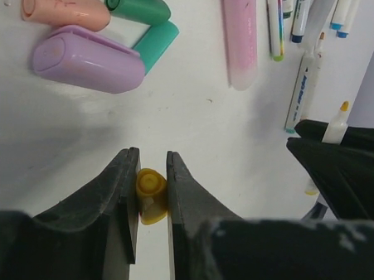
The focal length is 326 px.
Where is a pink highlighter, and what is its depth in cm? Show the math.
Position in the image: (241, 26)
Edge pixels: (222, 12), (256, 11)
Apparent size = sqrt((256 - 222)^2 + (12 - 11)^2) = 34 px
Actual size ≈ 2.2 cm
Distance = focal length * actual size / apparent size = 326 * 2.2 / 34 = 21.1 cm
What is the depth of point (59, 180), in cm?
15.0
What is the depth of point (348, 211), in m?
0.248
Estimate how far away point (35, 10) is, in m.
0.105
